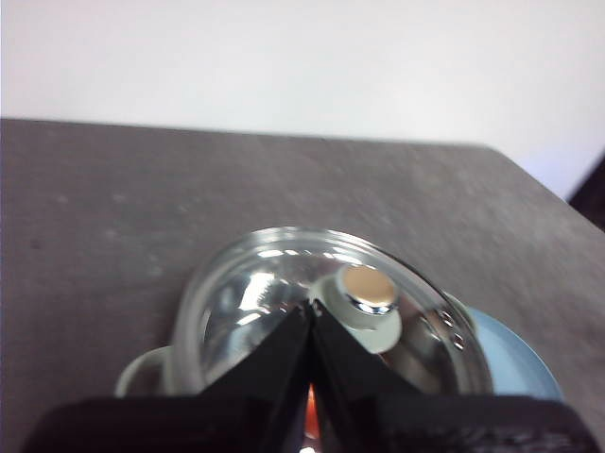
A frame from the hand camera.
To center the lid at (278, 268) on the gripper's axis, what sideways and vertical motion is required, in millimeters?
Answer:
Move 28 millimeters left and 100 millimeters down.
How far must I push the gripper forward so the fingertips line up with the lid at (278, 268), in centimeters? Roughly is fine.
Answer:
Still 24 centimeters.
